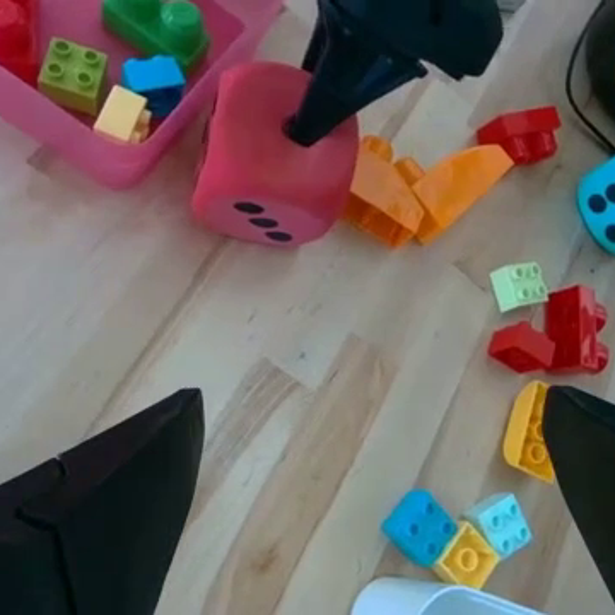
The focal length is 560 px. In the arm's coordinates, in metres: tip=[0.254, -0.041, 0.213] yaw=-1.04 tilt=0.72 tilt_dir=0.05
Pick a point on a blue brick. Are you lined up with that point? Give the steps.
Blue brick: at (419, 527)
Spot straight below the gripper: (196, 447)
Offset right in the picture: about 0.130 m
Offset up in the picture: about -0.046 m
Picture right, in the arm's axes = (cos(yaw), sin(yaw)) = (cos(-1.04), sin(-1.04)) = (0.506, -0.862)
Picture up, in the arm's axes = (-sin(yaw), cos(yaw)) = (0.862, 0.506)
Move = offset right * picture right + offset up * picture up = 0.130 * (0.506, -0.862) + (-0.046) * (0.862, 0.506) = (0.026, -0.135) m
Goal = tip + move = (0.254, -0.041) + (0.026, -0.135) = (0.280, -0.176) m
Length of the move = sqrt(0.026^2 + (-0.135)^2) = 0.137 m
Lined up (within 0.02 m)? 0.137 >= 0.02, so no
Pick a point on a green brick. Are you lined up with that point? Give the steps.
Green brick: at (74, 65)
Spot straight below the gripper: (196, 447)
Offset right in the picture: about -0.087 m
Offset up in the picture: about 0.215 m
Picture right, in the arm's axes = (cos(yaw), sin(yaw)) = (cos(-1.04), sin(-1.04)) = (0.506, -0.862)
Picture up, in the arm's axes = (-sin(yaw), cos(yaw)) = (0.862, 0.506)
Move = offset right * picture right + offset up * picture up = -0.087 * (0.506, -0.862) + 0.215 * (0.862, 0.506) = (0.141, 0.184) m
Goal = tip + move = (0.254, -0.041) + (0.141, 0.184) = (0.395, 0.143) m
Length of the move = sqrt(0.141^2 + 0.184^2) = 0.232 m
Lined up (within 0.02 m)? 0.232 >= 0.02, so no
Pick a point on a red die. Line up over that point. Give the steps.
Red die: at (272, 190)
Spot straight below the gripper: (196, 447)
Offset right in the picture: about 0.023 m
Offset up in the picture: about 0.135 m
Picture right, in the arm's axes = (cos(yaw), sin(yaw)) = (cos(-1.04), sin(-1.04)) = (0.506, -0.862)
Picture up, in the arm's axes = (-sin(yaw), cos(yaw)) = (0.862, 0.506)
Move = offset right * picture right + offset up * picture up = 0.023 * (0.506, -0.862) + 0.135 * (0.862, 0.506) = (0.128, 0.048) m
Goal = tip + move = (0.254, -0.041) + (0.128, 0.048) = (0.382, 0.007) m
Length of the move = sqrt(0.128^2 + 0.048^2) = 0.137 m
Lined up before moving (within 0.02 m)? 0.137 >= 0.02, so no
